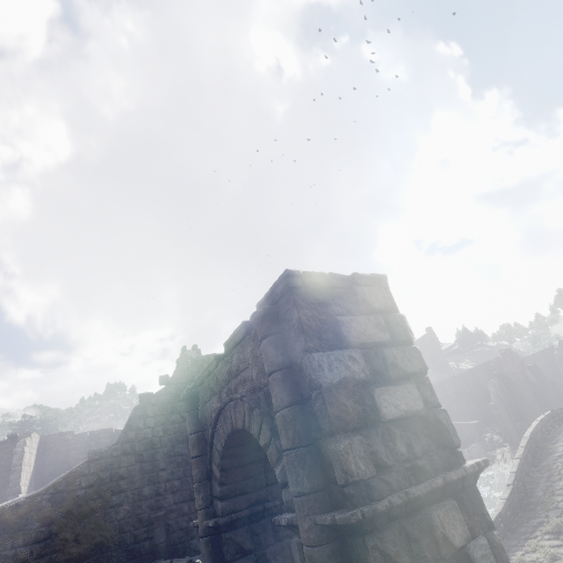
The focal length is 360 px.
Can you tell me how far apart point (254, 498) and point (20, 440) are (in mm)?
24949

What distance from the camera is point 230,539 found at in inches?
344

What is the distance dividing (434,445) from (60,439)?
32781mm

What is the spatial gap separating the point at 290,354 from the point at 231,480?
506cm

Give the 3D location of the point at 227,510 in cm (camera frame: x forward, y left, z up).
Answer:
(891, 137, -583)

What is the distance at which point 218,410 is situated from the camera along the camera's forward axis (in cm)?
896

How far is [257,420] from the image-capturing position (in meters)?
7.26

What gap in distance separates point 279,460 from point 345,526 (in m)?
2.01

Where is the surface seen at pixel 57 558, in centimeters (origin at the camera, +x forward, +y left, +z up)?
(1143, 725, -904)

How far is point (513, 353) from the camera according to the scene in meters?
38.9

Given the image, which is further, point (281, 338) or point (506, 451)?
point (506, 451)

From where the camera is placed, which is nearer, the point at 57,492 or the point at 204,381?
the point at 204,381

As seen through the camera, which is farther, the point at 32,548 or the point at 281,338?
the point at 32,548

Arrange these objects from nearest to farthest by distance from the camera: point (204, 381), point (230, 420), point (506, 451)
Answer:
point (230, 420) → point (204, 381) → point (506, 451)

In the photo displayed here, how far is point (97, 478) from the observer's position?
511 inches

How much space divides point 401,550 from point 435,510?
836mm

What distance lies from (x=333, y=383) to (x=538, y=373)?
44.3 meters

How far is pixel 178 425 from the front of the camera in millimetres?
14810

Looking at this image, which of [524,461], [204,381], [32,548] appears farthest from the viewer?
[524,461]

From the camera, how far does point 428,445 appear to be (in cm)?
587

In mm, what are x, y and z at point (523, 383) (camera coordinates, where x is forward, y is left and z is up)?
(36838, -25098, -10925)

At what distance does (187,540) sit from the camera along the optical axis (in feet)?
42.7

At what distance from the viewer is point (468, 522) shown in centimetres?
544
